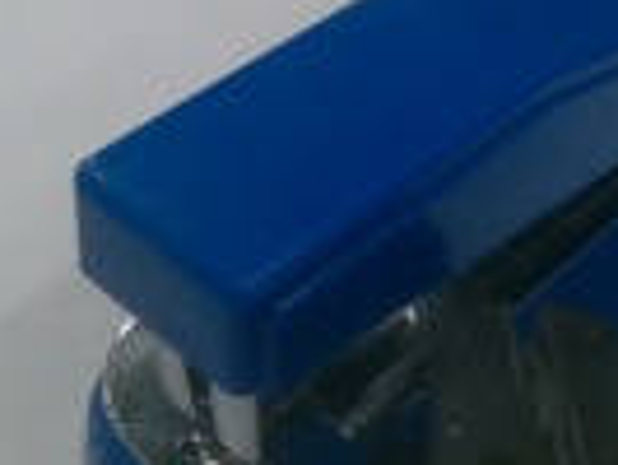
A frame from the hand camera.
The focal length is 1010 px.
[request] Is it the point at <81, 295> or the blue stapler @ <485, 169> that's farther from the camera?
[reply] the point at <81, 295>
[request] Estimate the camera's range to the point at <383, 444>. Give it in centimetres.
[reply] approximately 9.3 centimetres
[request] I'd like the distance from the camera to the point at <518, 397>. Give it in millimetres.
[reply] approximately 83 millimetres
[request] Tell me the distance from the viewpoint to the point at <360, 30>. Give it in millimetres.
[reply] approximately 101 millimetres
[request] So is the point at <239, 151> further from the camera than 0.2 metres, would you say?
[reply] no
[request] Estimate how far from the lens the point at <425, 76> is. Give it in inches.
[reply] approximately 3.8 inches
